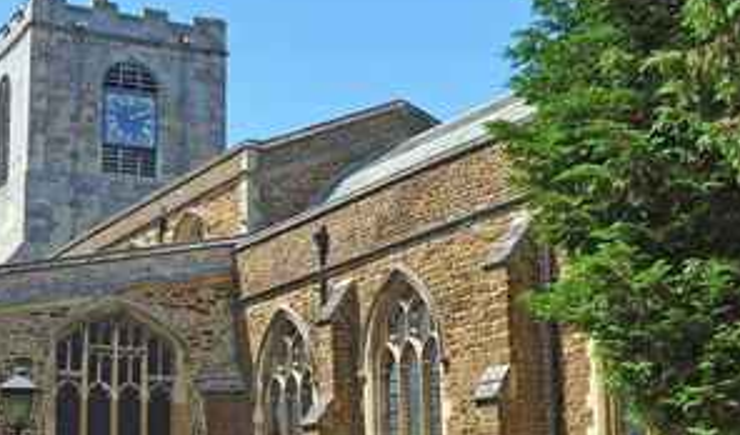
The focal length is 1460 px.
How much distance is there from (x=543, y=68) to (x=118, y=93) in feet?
122

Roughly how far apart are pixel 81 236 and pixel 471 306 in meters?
25.4

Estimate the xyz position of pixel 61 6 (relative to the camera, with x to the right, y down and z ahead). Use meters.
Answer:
(-10.24, -6.99, 48.91)

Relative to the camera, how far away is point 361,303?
24885 millimetres

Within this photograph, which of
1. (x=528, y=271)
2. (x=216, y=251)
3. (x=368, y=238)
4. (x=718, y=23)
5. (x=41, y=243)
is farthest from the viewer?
(x=41, y=243)

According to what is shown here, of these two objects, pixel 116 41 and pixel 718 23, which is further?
pixel 116 41

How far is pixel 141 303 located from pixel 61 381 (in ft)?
7.01

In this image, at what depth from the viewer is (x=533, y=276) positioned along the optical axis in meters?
20.8

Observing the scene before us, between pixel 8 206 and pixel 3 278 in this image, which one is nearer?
pixel 3 278

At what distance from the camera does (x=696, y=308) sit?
11353mm

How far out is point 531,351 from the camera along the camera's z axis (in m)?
20.9

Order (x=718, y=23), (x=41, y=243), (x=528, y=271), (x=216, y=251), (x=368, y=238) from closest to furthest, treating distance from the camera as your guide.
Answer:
(x=718, y=23) < (x=528, y=271) < (x=368, y=238) < (x=216, y=251) < (x=41, y=243)

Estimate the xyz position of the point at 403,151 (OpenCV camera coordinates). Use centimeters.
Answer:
(77, -151, 3352)

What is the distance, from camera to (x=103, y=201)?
48092mm

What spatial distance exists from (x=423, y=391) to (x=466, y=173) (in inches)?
141

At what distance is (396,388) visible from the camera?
24103 mm

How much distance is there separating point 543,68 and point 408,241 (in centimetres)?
1055

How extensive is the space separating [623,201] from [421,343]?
38.0 ft

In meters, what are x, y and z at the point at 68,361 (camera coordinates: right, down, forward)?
(-5.62, 2.68, 27.22)

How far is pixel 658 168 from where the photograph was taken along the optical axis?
11.9 metres

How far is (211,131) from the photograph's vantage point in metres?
50.1

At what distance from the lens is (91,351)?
27.4 metres
